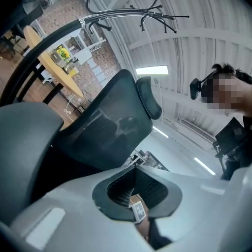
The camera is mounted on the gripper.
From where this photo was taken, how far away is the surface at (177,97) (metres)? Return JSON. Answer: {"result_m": 1.78}
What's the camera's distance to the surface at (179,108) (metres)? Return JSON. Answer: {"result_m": 2.12}
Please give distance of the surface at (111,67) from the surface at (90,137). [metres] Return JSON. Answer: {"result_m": 2.77}
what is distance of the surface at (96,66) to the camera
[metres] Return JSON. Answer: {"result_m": 1.93}
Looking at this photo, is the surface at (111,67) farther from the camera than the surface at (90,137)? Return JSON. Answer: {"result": true}
